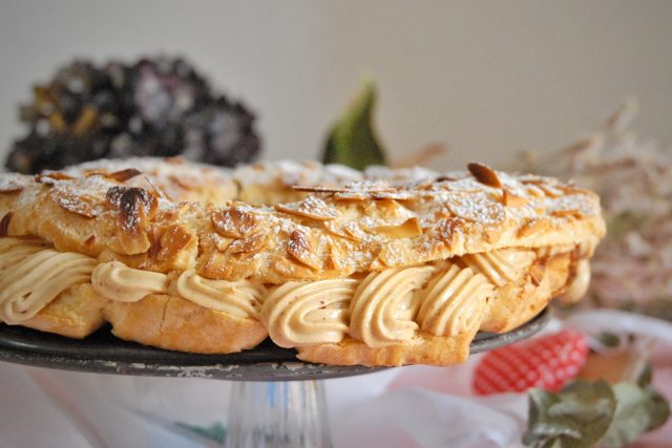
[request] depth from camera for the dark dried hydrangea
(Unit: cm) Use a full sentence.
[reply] From the look of it, the dark dried hydrangea is 61.4 cm from the camera.
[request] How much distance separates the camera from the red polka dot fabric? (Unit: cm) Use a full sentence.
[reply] From where the picture was taken, the red polka dot fabric is about 52.9 cm away.
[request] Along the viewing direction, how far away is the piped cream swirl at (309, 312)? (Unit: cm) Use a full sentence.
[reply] The camera sees the piped cream swirl at (309, 312) at a depth of 37.2 cm.
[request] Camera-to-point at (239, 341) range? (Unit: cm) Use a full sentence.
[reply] The point at (239, 341) appears at a camera distance of 37.6 cm.
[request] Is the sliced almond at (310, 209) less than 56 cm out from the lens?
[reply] Yes
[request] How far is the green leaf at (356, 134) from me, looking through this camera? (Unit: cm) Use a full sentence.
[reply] The camera's distance to the green leaf at (356, 134) comes out to 68.0 cm.
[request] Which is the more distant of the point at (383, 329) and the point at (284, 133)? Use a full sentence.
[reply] Between the point at (383, 329) and the point at (284, 133), the object deeper in the scene is the point at (284, 133).
